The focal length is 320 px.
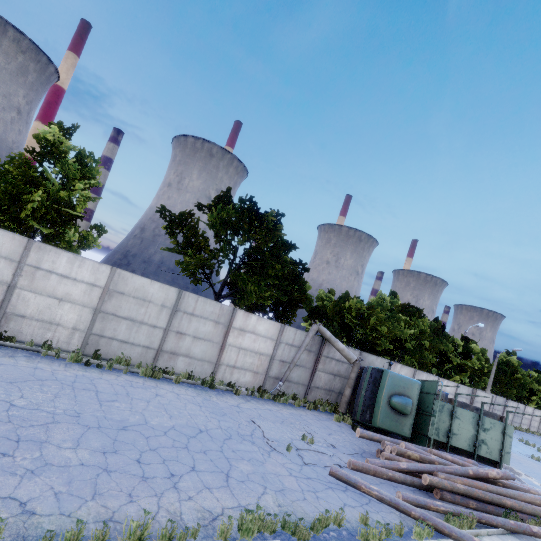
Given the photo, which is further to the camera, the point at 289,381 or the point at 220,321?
the point at 289,381

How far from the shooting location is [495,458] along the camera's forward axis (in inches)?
655

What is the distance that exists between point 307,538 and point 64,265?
11919mm

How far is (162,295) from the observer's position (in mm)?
13988

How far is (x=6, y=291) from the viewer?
37.4 feet

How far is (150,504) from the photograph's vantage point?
5669mm

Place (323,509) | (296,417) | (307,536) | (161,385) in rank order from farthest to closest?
(296,417) > (161,385) > (323,509) > (307,536)

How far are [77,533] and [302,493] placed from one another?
17.9 feet

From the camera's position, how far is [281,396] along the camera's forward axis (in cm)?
1633

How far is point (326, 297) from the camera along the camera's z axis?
4936 cm

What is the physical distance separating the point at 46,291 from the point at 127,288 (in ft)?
9.24

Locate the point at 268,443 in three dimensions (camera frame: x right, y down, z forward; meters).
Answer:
(-0.07, 5.64, 10.12)

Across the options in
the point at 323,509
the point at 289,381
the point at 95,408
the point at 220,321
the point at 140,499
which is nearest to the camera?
the point at 140,499

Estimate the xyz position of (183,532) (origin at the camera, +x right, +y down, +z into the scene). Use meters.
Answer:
(-1.43, 4.33, 5.06)

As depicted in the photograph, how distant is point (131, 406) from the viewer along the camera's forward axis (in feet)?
31.2

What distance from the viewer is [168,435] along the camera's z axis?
8489mm

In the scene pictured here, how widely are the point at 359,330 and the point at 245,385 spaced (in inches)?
413

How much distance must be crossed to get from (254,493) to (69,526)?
390cm

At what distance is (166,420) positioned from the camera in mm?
9368

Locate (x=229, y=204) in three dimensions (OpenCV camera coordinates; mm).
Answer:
(-2440, -3840, 19171)

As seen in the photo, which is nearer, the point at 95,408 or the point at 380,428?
the point at 95,408

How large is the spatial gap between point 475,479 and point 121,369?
1421cm

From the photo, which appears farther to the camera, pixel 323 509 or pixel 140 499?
pixel 323 509
